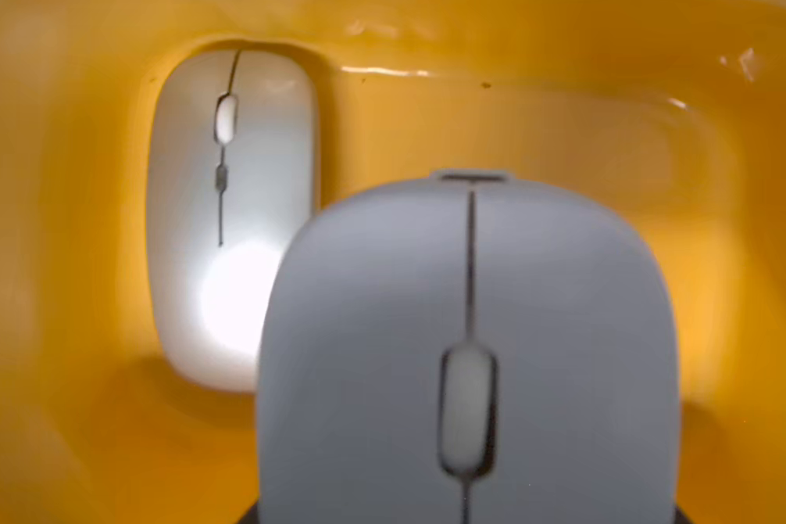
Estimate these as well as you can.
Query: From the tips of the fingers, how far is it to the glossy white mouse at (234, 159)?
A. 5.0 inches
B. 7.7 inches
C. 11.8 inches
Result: A
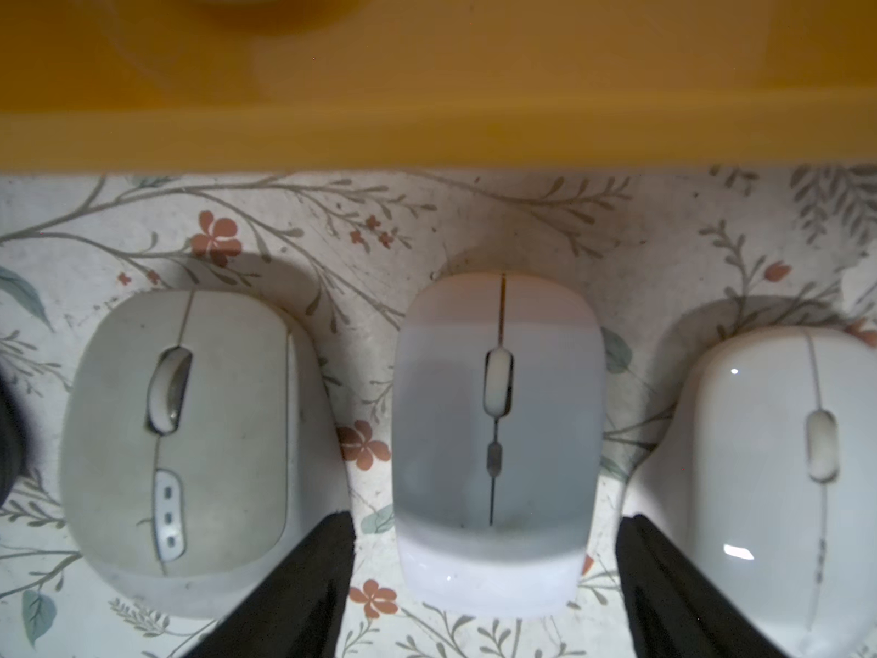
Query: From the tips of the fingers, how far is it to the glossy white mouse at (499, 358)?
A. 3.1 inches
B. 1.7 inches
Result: B
